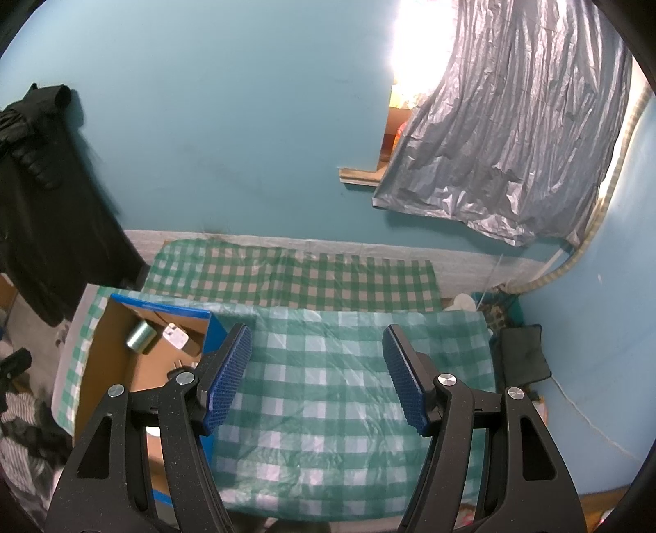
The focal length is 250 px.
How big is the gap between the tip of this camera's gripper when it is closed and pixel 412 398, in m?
0.06

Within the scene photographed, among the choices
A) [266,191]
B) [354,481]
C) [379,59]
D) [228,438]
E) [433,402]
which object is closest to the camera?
[433,402]

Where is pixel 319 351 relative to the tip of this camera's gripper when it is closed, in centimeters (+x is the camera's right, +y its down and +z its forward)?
(0.1, 11.6, 30.0)

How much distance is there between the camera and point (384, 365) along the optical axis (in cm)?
41.4

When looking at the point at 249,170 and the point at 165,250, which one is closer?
the point at 249,170

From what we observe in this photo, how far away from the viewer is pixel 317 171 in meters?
0.70

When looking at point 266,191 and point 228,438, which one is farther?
point 266,191

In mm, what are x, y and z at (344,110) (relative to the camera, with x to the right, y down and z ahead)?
(66, -381, 540)

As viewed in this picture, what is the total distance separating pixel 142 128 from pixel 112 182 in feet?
1.14

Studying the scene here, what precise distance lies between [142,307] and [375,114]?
0.66m

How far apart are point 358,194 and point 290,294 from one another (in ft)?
1.32

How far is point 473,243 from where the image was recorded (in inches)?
34.62

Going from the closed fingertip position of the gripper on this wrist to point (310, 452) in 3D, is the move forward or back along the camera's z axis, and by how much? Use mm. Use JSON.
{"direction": "forward", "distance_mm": 195}

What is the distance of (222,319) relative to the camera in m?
0.45

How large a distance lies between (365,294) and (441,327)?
17.42 inches

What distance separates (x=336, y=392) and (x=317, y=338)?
105 millimetres

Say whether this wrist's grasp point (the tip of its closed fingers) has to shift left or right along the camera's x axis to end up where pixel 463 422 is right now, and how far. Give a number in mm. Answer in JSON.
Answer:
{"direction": "right", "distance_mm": 41}

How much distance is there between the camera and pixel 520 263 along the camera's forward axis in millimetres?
942

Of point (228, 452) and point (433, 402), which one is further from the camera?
point (228, 452)

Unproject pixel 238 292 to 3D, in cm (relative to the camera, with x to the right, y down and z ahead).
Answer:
(-28.7, 9.8, 88.7)

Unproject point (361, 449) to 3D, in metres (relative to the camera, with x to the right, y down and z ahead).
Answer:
(0.070, 0.299, 0.327)

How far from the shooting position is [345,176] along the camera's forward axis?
675mm

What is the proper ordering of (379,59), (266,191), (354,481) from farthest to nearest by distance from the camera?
(266,191) > (379,59) > (354,481)

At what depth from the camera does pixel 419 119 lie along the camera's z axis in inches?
19.33

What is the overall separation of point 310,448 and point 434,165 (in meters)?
0.70

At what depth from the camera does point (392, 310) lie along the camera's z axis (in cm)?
85.8

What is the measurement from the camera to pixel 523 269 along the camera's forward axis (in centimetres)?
97.2
